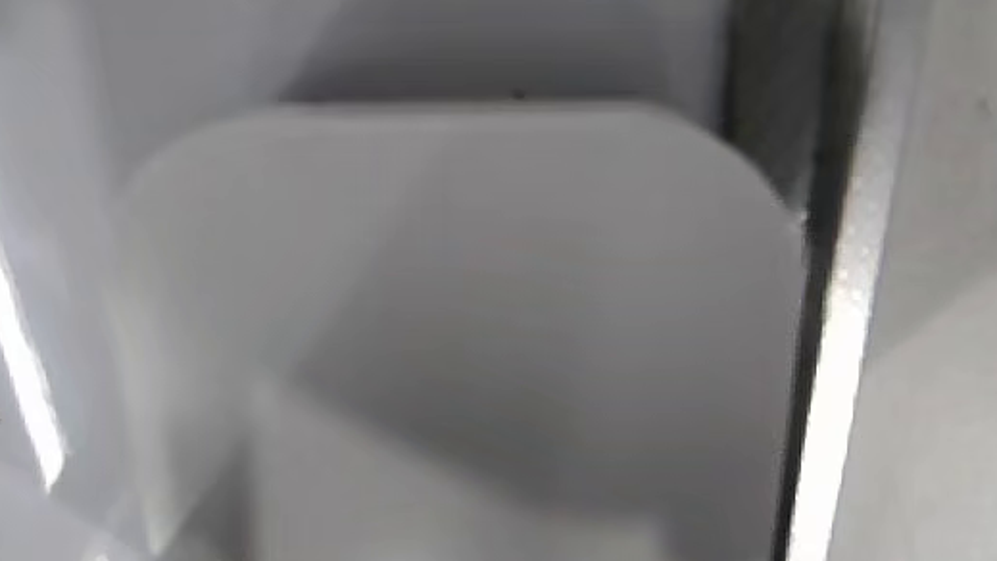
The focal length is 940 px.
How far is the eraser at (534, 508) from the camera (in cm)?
8.9
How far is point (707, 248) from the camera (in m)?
0.078
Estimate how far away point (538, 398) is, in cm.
8.4
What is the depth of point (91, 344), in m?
0.119
